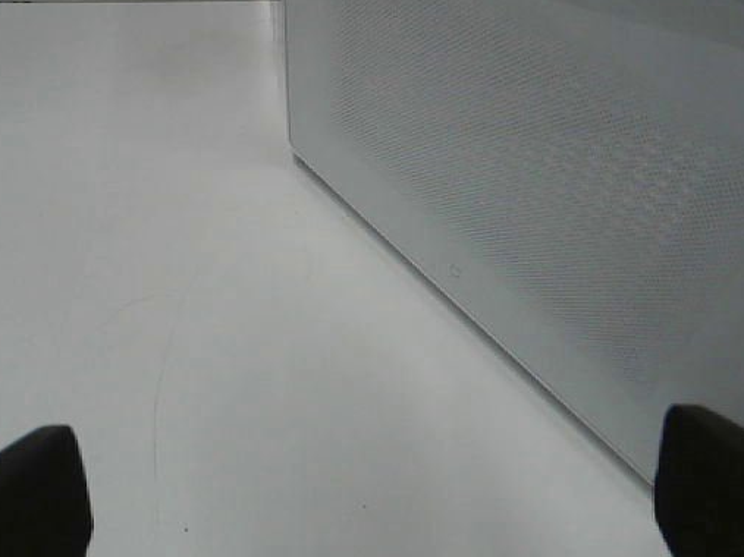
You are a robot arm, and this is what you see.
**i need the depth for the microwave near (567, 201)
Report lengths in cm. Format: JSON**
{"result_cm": 33.8}

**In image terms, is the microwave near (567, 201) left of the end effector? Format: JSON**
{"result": false}

